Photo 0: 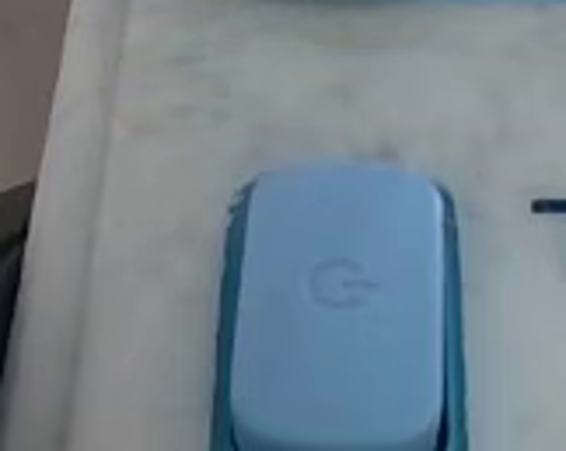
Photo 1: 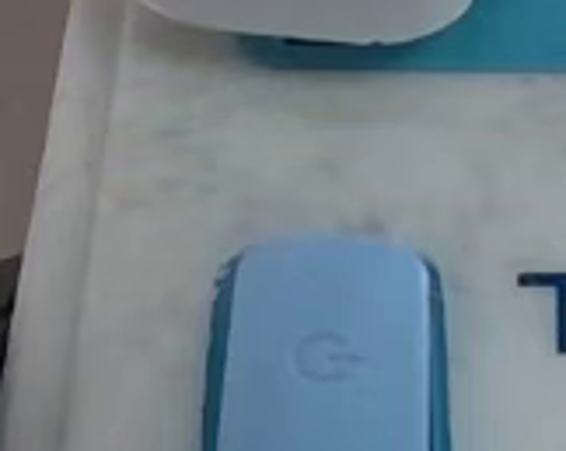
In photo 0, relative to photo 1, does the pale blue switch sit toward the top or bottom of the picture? top
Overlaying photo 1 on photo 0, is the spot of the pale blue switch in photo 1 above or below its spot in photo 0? below
